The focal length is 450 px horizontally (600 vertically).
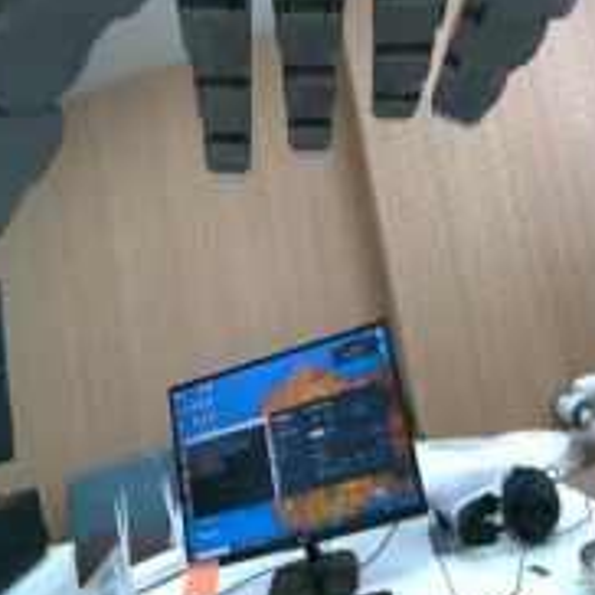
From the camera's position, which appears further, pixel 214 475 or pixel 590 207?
pixel 590 207

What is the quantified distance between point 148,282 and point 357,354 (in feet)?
6.909

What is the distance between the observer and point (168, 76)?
291.6 centimetres

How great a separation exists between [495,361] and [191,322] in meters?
1.785

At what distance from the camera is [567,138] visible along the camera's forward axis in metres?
2.774

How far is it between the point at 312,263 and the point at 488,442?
1.774 m

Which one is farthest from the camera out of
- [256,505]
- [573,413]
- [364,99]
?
[364,99]

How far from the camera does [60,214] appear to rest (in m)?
2.867

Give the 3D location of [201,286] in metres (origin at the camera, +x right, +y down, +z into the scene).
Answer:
(-0.613, -0.056, 2.822)

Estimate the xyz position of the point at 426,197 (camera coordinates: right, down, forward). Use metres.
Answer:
(0.738, -0.432, 2.588)

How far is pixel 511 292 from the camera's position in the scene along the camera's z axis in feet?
8.407

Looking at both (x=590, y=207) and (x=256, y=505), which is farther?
(x=590, y=207)

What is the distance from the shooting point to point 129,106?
9.541 ft

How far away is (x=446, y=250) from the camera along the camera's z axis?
2565 millimetres

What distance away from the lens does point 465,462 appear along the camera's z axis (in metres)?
1.067

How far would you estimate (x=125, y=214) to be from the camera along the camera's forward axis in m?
2.865

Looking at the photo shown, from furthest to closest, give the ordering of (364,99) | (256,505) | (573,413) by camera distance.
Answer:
(364,99)
(573,413)
(256,505)

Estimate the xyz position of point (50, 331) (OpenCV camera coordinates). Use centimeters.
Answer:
(-159.2, 16.8, 281.2)

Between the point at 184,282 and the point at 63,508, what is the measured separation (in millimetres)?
1281

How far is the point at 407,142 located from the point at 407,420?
188.4 cm

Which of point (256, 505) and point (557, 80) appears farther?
point (557, 80)

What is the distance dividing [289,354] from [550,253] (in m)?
2.268

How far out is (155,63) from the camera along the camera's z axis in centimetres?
279.3
